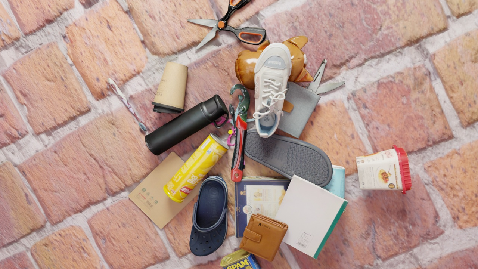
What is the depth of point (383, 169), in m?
0.86
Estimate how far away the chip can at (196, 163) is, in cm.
97.9
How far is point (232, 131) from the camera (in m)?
0.98
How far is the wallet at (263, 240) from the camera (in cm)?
95.9
